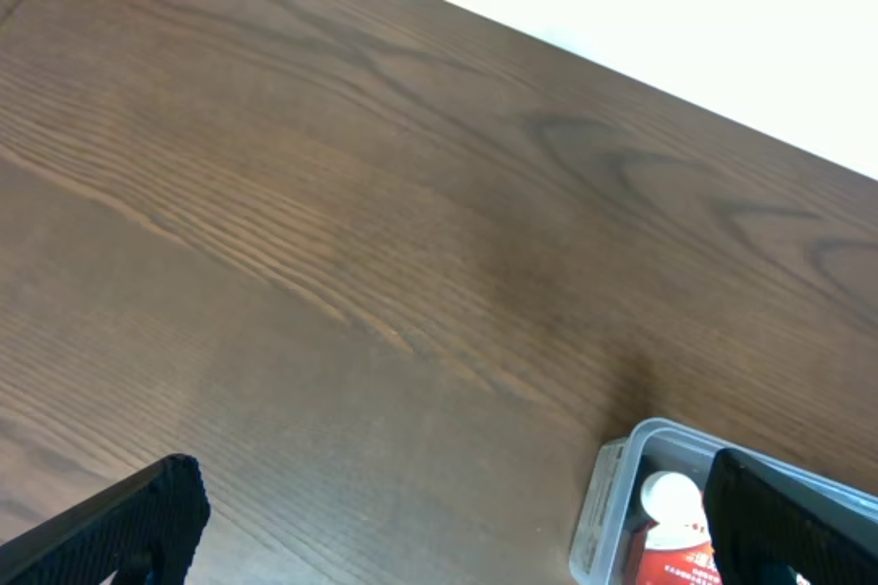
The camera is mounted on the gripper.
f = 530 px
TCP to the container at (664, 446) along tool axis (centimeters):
19.9
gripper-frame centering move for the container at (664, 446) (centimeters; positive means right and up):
(14.7, -17.3)
